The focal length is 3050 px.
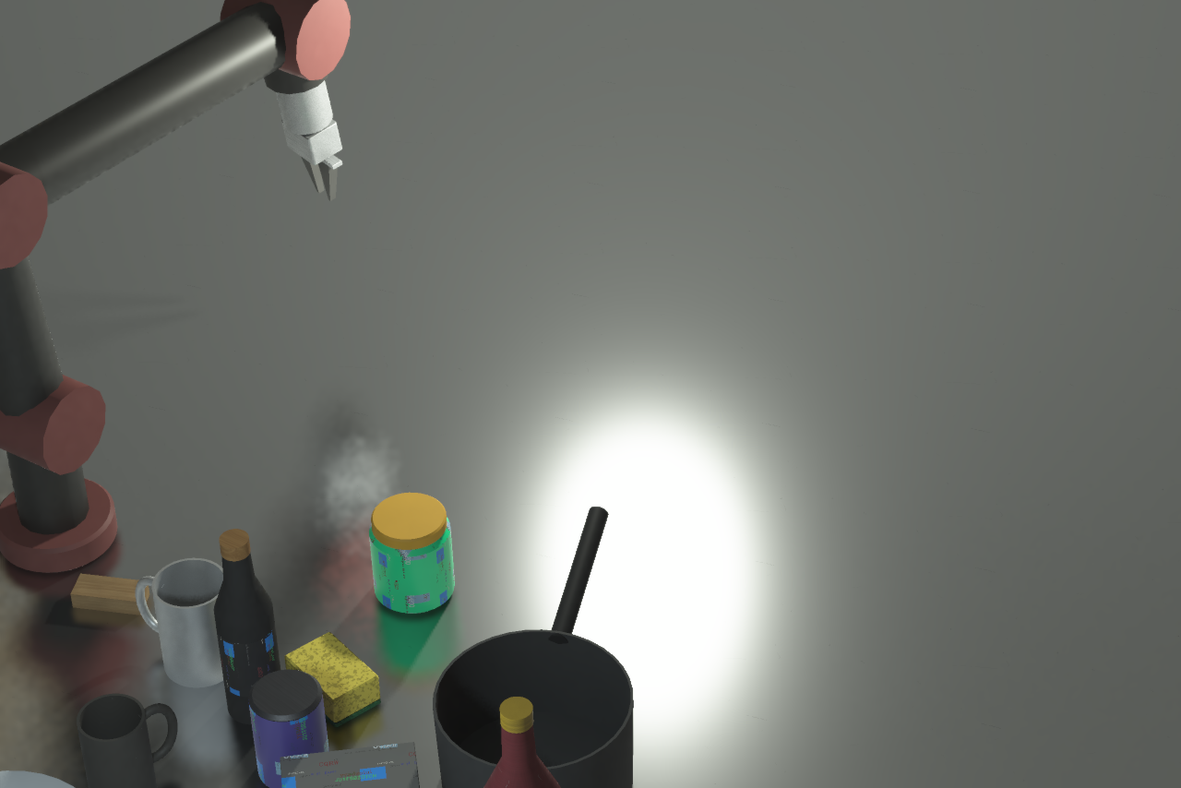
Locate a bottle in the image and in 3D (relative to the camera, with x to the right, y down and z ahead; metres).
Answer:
(243, 625), at (-0.351, 0.234, 3.085)

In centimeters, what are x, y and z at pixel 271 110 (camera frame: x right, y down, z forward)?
(-42.7, -38.0, 408.4)

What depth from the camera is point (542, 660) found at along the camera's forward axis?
3.125m

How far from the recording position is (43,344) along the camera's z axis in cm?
321.4

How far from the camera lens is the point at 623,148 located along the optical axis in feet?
13.090

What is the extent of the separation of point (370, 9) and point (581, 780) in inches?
63.82

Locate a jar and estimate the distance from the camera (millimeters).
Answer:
(411,553), 3240 millimeters

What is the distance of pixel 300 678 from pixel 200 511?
432 mm

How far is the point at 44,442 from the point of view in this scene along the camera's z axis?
324.4cm

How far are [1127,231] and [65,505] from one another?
137.1cm

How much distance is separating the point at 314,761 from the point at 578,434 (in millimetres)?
651

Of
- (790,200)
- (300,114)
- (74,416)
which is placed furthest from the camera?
(790,200)

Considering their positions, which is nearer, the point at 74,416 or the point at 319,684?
the point at 319,684

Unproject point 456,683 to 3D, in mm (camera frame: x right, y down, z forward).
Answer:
(-136, 293, 3088)

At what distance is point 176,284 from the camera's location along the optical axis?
148.86 inches

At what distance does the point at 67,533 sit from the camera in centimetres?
336.4

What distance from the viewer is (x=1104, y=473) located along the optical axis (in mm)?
3449

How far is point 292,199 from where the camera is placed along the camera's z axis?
12.855ft

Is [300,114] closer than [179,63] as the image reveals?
No
